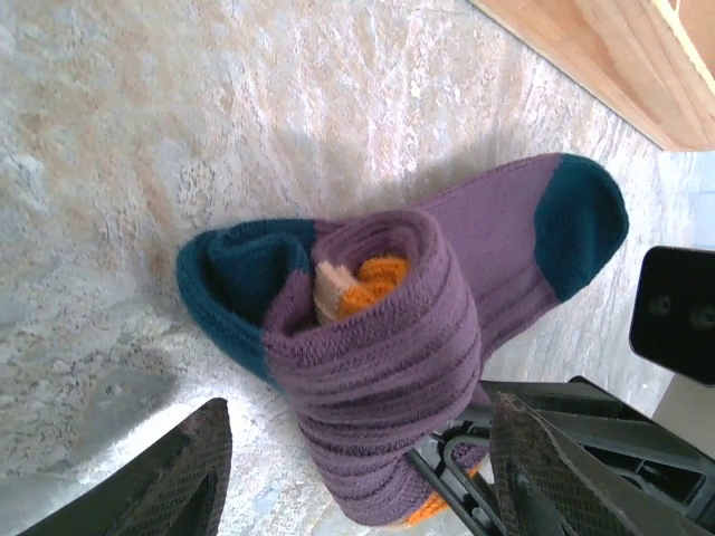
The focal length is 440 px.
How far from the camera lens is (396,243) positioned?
0.359ft

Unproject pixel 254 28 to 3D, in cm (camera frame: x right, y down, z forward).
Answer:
(-2.5, -5.9, 10.6)

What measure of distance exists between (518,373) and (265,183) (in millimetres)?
174

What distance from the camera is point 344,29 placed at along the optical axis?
124 millimetres

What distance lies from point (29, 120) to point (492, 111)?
0.514ft

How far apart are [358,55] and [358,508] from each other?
0.427 feet

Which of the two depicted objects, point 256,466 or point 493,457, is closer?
point 493,457

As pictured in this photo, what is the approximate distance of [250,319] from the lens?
0.102m

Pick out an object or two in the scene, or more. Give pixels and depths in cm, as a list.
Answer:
- sock roll [380, 335]: 9.0 cm

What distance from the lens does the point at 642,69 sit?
0.201 meters

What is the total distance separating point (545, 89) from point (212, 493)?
21.3 centimetres

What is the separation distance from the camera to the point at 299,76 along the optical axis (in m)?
0.116

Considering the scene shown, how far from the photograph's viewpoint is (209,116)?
0.102 metres

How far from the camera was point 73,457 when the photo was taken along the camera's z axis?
0.092 meters

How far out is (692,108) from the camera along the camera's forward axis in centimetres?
24.6

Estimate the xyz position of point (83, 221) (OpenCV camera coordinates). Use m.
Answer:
(-0.055, -0.010, 0.087)

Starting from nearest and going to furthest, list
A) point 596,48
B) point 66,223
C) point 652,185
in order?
1. point 66,223
2. point 596,48
3. point 652,185

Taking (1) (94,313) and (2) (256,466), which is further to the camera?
(2) (256,466)
